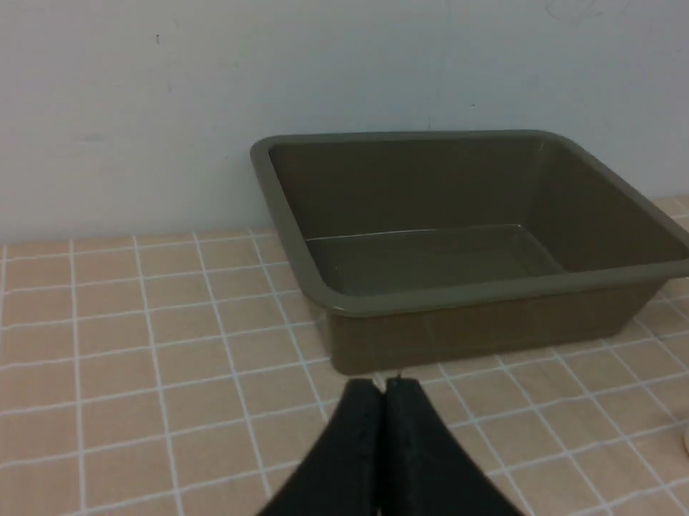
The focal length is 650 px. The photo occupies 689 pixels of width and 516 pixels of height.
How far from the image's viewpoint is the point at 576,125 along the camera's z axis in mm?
636

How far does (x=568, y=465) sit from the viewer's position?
0.406m

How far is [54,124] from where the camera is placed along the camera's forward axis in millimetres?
490

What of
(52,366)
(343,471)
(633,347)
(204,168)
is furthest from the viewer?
(204,168)

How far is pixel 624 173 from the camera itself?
27.33 inches

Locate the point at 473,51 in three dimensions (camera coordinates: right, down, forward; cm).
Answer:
(11.1, -17.8, 55.6)

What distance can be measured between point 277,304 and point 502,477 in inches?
8.25

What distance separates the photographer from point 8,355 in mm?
432

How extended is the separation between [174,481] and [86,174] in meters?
0.268

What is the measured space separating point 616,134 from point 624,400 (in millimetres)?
314

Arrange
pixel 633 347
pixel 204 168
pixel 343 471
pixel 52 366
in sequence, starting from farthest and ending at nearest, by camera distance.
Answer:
pixel 204 168, pixel 633 347, pixel 52 366, pixel 343 471

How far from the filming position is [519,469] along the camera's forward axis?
1.309 feet

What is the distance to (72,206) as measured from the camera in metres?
0.534

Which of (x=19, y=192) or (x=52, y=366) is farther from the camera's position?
(x=19, y=192)

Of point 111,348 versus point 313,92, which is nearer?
point 111,348

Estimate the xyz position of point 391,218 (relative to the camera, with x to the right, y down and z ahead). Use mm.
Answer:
(43, -37, 594)

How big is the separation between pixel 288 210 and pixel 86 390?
0.566 feet

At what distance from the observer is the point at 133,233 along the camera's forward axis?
0.563 metres

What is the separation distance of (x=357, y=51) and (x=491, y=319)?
24.5 centimetres

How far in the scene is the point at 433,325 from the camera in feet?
1.376

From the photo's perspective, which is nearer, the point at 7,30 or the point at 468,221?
the point at 7,30

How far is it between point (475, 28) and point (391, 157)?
0.127 meters

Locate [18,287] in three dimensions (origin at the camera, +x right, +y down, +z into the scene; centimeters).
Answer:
(-23.9, 2.2, 48.7)
